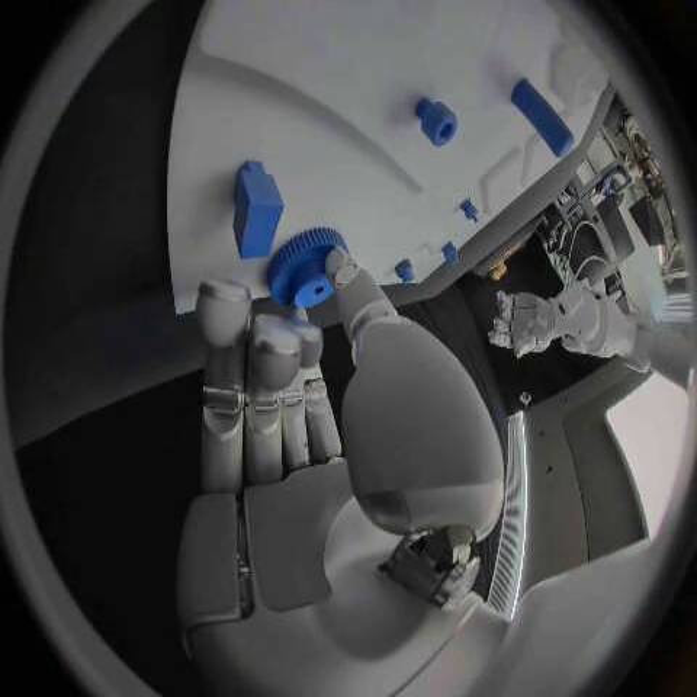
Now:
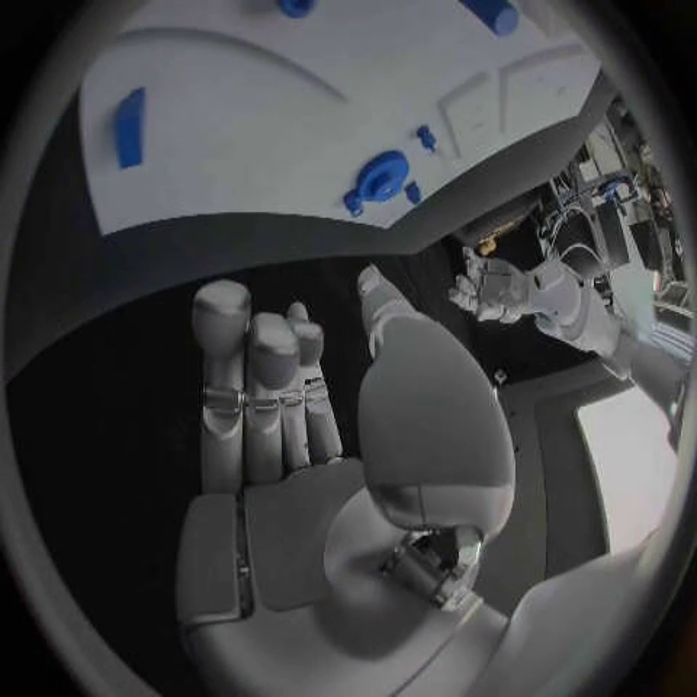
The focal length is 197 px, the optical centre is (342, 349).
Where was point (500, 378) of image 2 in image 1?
[525, 399]
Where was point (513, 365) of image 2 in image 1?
[534, 382]
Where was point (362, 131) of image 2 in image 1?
[423, 214]
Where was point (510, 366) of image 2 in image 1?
[533, 385]
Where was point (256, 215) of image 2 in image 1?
hidden
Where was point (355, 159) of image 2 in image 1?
[412, 236]
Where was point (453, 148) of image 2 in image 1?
[484, 209]
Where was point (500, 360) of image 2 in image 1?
[524, 382]
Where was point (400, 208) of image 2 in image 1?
[435, 265]
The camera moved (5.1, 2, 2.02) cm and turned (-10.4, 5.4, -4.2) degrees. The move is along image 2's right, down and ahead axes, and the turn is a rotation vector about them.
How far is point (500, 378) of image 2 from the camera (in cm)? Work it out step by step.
Same point in image 1: (525, 399)
Lens distortion: too large to triangulate
Depth by eye ~ 262.4 cm
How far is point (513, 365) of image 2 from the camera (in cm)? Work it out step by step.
Same point in image 1: (534, 382)
Lens distortion: too large to triangulate
Depth by eye ~ 240.1 cm
